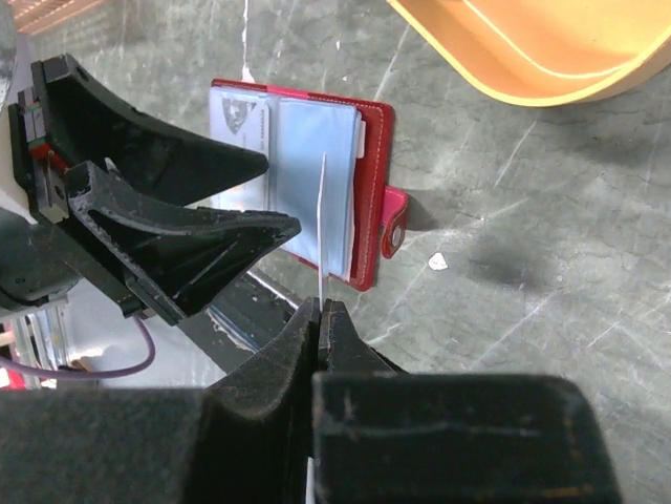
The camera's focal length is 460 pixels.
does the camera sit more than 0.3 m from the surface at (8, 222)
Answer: No.
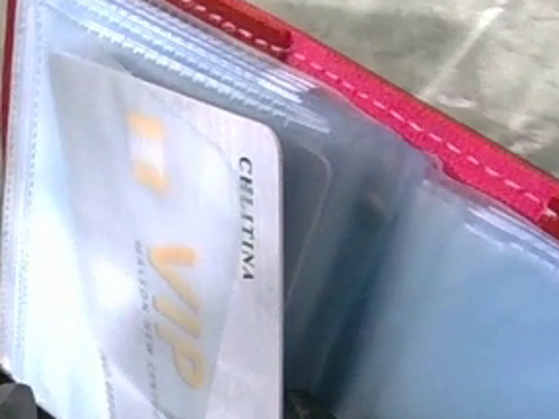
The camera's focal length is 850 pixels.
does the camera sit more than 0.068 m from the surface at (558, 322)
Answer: Yes.
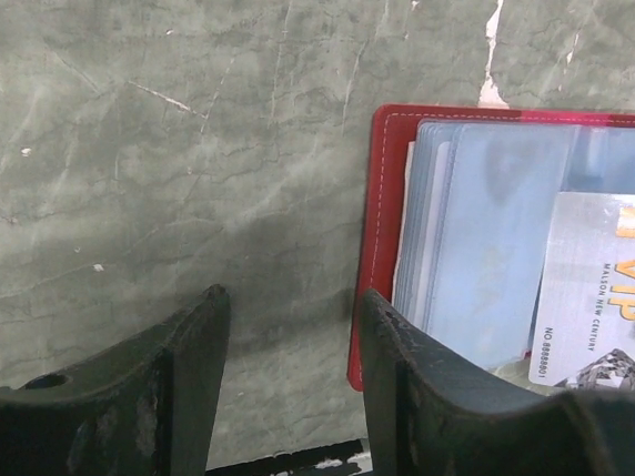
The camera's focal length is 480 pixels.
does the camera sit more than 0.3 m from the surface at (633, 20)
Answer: No.
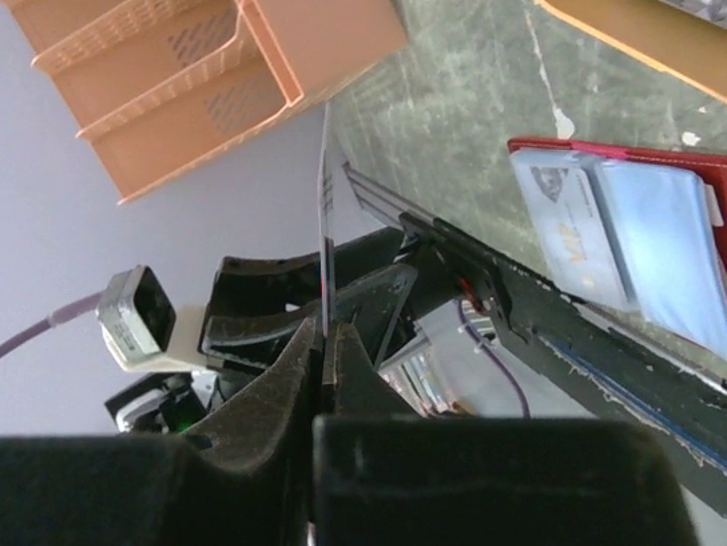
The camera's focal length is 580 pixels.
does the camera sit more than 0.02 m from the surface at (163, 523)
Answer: Yes.
